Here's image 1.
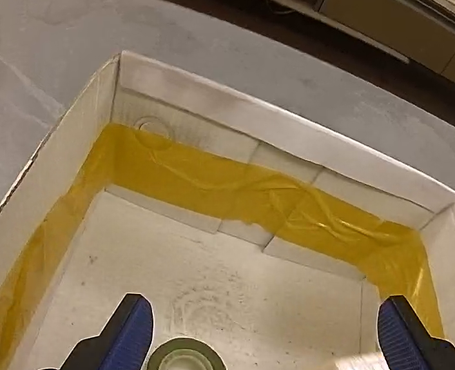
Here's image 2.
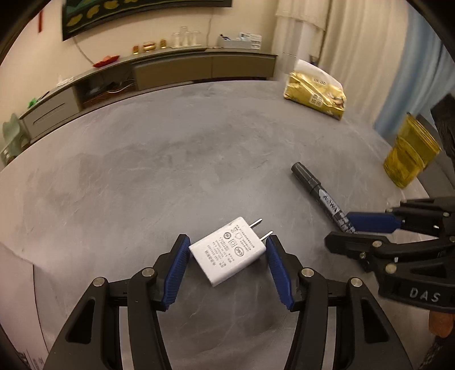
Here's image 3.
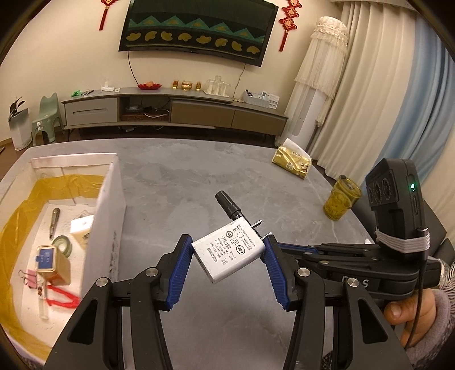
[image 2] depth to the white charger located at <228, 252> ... 10.6 cm
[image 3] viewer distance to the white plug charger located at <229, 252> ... 10.5 cm
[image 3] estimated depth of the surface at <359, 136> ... 133.5 cm
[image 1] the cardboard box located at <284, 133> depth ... 21.4 cm
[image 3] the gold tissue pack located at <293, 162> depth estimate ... 57.4 cm
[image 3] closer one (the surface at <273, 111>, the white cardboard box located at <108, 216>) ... the white cardboard box located at <108, 216>
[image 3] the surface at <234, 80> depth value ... 159.6 cm
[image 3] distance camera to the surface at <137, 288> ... 6.2 cm
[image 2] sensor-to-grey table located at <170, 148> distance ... 19.3 cm
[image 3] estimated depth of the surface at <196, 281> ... 24.4 cm
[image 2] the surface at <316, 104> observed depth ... 28.9 cm
